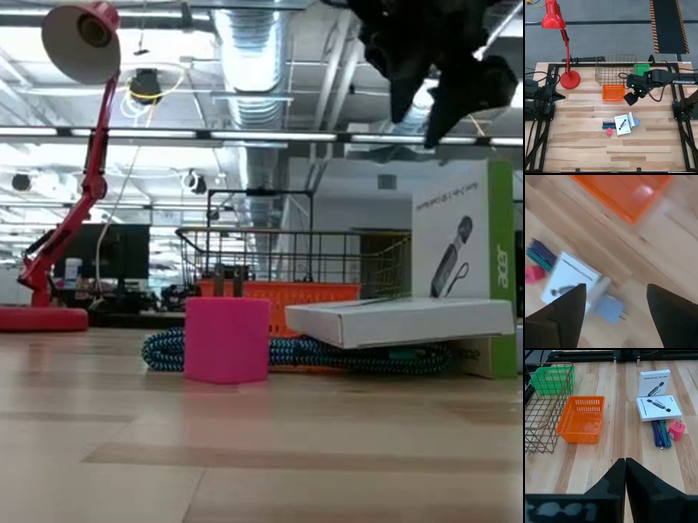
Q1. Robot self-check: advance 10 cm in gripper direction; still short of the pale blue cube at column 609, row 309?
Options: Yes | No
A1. Yes

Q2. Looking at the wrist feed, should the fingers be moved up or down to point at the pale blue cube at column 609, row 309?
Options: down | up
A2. down

